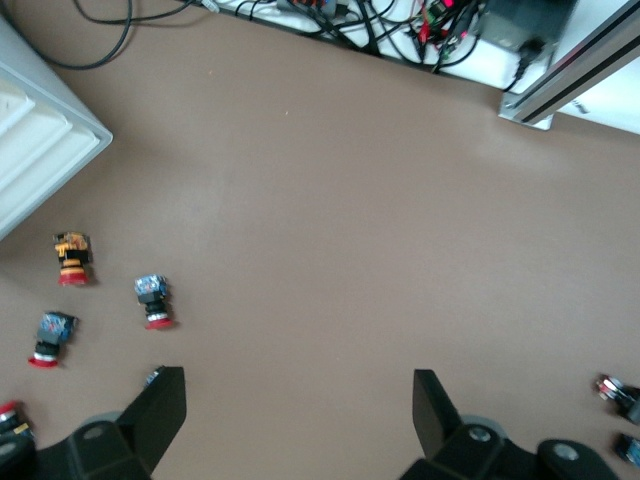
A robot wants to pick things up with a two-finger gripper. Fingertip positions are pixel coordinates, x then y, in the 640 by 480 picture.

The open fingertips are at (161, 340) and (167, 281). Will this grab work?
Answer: No

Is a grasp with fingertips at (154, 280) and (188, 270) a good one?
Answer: No

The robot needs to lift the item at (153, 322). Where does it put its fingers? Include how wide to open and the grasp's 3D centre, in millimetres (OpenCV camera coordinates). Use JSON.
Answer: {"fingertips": [[140, 305], [174, 296]], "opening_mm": 53, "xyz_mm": [-249, 85, 581]}

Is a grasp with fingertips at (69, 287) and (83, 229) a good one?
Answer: Yes

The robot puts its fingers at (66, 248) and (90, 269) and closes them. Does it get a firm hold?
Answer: No

